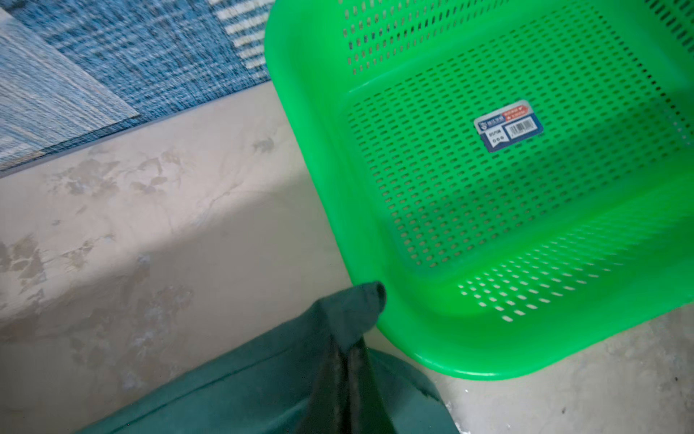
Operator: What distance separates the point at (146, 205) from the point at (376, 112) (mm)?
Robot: 256
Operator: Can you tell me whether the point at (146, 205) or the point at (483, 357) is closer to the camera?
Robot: point at (483, 357)
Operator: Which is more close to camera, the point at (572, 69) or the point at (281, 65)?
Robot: point at (281, 65)
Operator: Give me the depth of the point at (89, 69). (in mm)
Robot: 235
